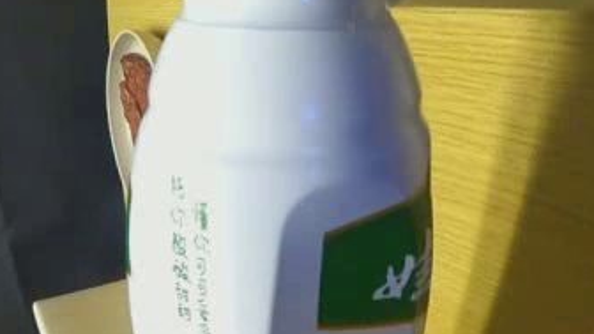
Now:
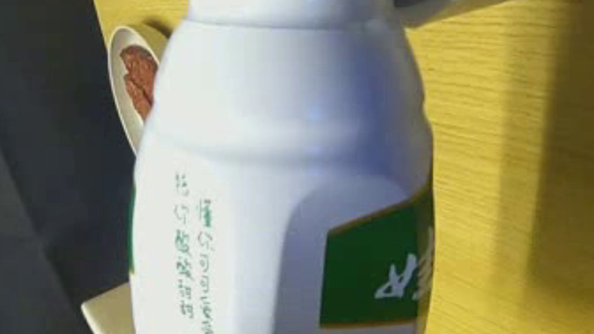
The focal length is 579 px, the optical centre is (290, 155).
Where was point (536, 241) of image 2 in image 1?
[505, 299]
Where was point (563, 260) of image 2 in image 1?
[531, 323]
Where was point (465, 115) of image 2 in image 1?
[449, 157]
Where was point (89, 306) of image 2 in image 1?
[42, 306]
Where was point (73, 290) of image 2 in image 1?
[29, 288]
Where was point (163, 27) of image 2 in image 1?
[161, 32]
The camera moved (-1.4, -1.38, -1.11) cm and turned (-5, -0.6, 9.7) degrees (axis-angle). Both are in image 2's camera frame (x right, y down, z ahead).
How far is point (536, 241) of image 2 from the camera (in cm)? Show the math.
In image 1: (505, 299)
Lens distortion: too large to triangulate
Depth ≈ 26.2 cm
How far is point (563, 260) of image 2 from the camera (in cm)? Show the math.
In image 1: (531, 323)
Lens distortion: too large to triangulate
Depth ≈ 25.3 cm
